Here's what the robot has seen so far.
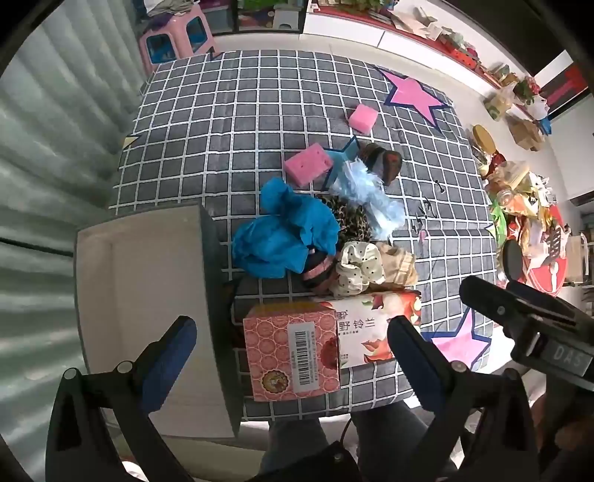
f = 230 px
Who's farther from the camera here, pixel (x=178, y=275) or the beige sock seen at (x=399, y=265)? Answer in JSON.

{"value": "beige sock seen at (x=399, y=265)"}

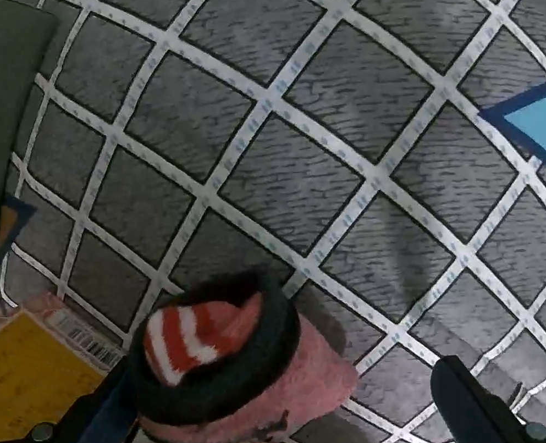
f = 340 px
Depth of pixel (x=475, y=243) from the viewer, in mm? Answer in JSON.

{"value_mm": 93}

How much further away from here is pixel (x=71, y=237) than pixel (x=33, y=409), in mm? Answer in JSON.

{"value_mm": 34}

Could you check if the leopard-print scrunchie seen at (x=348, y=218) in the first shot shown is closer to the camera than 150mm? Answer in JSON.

{"value": false}

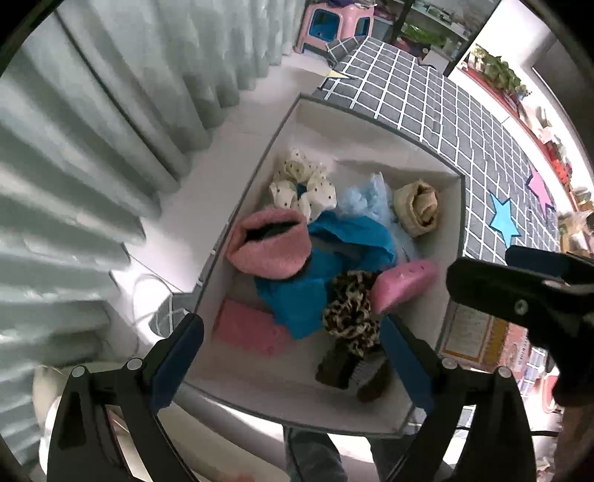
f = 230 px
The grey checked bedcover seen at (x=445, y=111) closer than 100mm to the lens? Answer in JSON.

{"value": false}

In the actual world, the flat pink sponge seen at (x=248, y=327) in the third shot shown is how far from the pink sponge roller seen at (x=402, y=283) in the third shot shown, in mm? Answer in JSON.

{"value_mm": 151}

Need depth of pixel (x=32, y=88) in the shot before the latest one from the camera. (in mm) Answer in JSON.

{"value_mm": 103}

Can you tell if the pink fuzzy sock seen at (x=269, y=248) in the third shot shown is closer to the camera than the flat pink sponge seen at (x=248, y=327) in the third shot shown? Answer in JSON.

{"value": true}

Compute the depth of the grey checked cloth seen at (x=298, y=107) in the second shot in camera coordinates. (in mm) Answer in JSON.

{"value_mm": 93}

